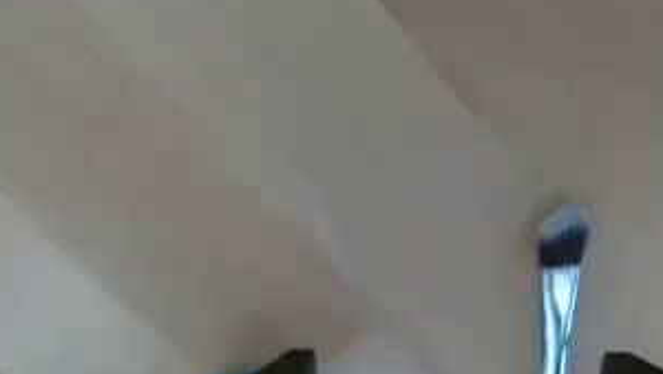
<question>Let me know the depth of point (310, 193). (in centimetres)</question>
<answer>~15.4 cm</answer>
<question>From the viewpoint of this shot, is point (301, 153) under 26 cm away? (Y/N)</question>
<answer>Y</answer>
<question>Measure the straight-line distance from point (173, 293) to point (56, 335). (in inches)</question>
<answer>~1.4 in</answer>
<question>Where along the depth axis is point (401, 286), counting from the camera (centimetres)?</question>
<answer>~16.0 cm</answer>
